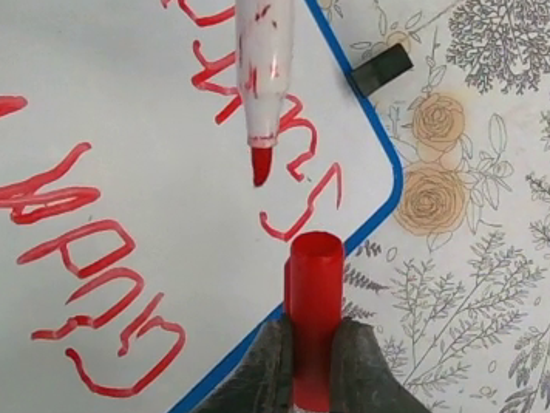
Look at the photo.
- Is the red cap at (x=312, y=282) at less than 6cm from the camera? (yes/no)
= No
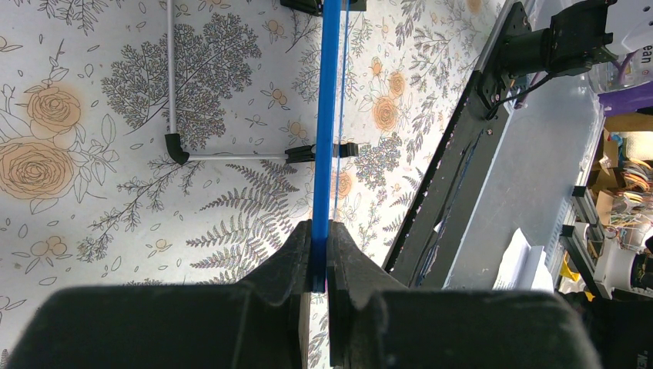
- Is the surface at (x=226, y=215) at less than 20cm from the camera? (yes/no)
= No
